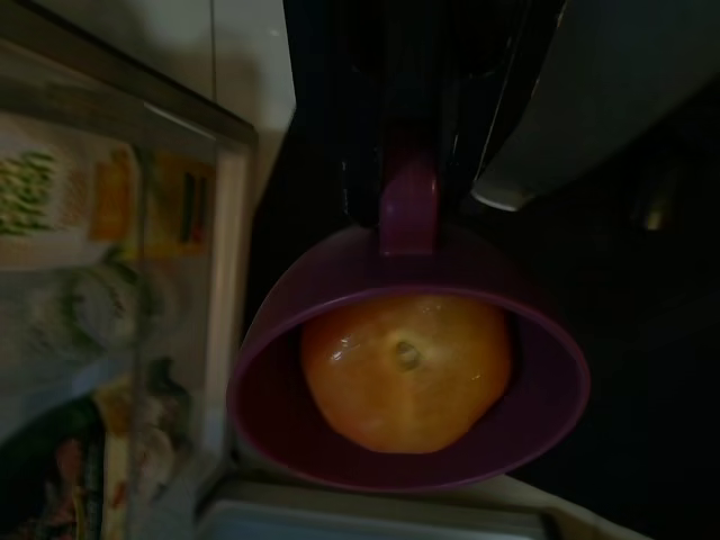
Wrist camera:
Please report the distance between the lens and the spot at <395, 393>. Tell me briefly. -> 0.117 m.
Please report the distance between the lens and the spot at <469, 354>. Tell me briefly. -> 0.111 m.
Please report the distance between the lens and the spot at <444, 371>. Tell me briefly. -> 0.113 m.
Please report the distance between the lens and the spot at <450, 315>. Tell me briefly. -> 0.106 m.
Please report the distance between the lens and the spot at <512, 370>. Tell me briefly. -> 0.123 m.
Please report the distance between the lens and the spot at <236, 404>. Tell me briefly. -> 0.114 m.
Between the spot at <395, 393> and the spot at <236, 404>, how far is it? Tell me briefly. -> Roughly 0.040 m.
Looking at this photo, what's the depth of the spot at <428, 225>? Tell me briefly. -> Looks like 0.078 m.
